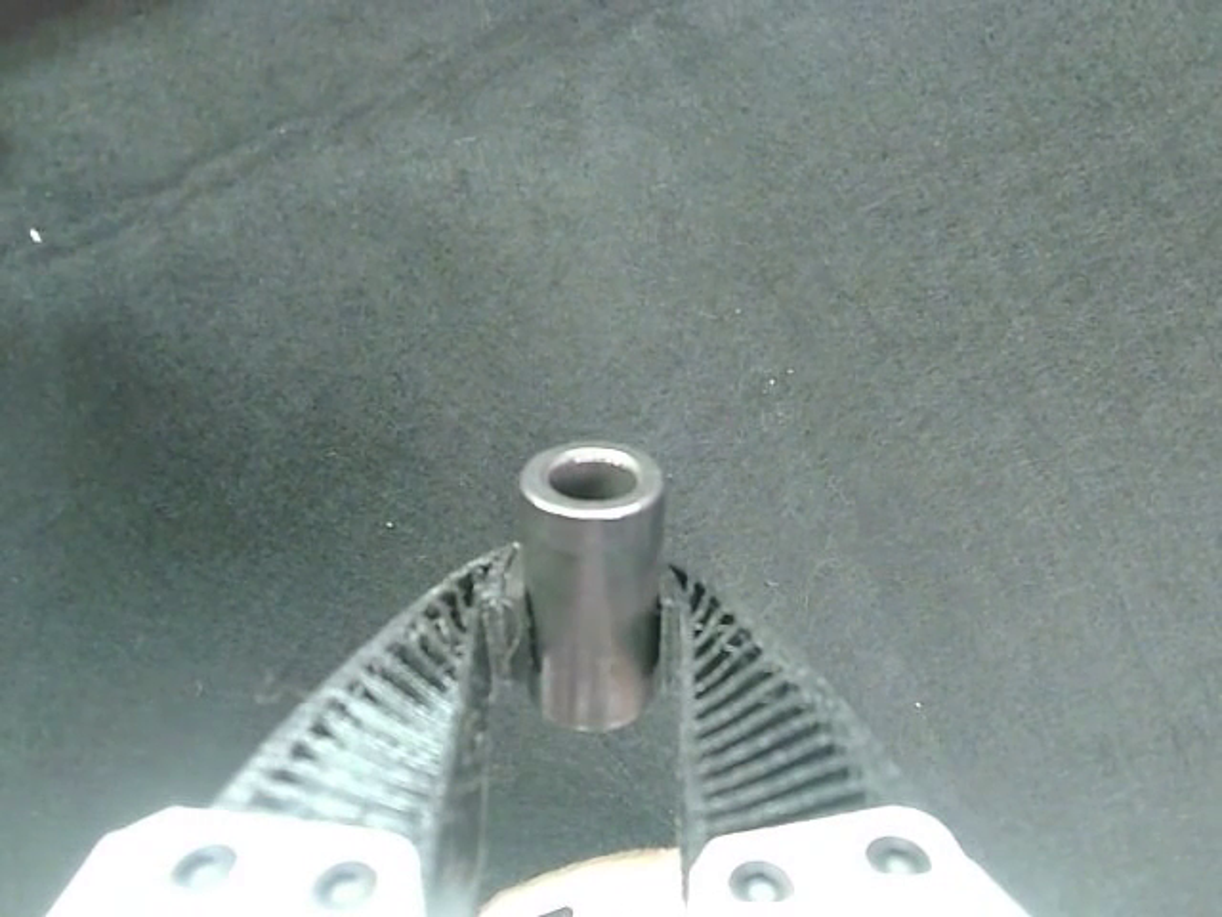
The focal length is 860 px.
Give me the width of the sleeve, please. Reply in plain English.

Approximately 0.8 inches.

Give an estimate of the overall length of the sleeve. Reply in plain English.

Approximately 1.7 inches.

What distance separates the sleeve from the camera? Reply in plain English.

It's roughly 4.7 inches from the lens.

